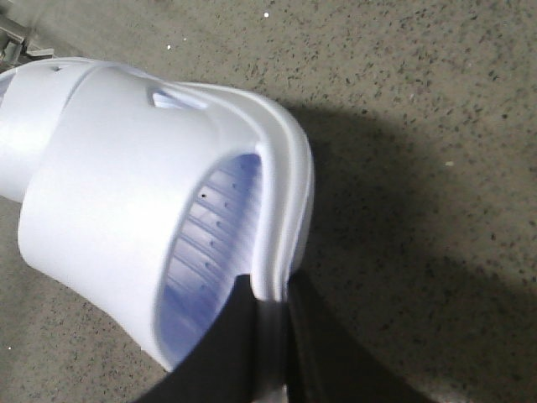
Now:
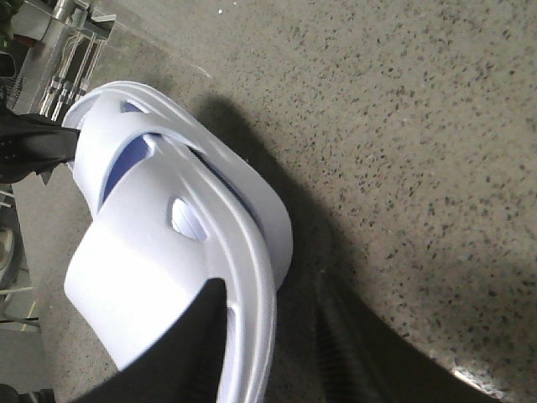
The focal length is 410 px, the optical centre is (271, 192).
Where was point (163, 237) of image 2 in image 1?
moved
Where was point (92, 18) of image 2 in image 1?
[28, 52]
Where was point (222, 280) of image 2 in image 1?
on the gripper
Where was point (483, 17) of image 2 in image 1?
[464, 56]
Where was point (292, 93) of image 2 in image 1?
hidden
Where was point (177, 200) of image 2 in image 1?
moved
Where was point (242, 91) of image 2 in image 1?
hidden
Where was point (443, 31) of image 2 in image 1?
[420, 71]
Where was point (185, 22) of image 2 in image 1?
[131, 57]
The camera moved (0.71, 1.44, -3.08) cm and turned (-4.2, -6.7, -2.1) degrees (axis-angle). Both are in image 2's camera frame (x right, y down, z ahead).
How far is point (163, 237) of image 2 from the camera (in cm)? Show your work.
Same point in image 1: it moved, so can't triangulate
Depth ≈ 20.6 cm
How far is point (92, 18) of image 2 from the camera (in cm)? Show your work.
Same point in image 1: (28, 52)
Lens distortion: small
Corrected for the turn = (28, 52) rotated by (4.2, 6.7, 2.1) degrees = (89, 19)
Parallax in x = 89 - 92 = -3 px, too small to triangulate
Depth ≈ 91.0 cm
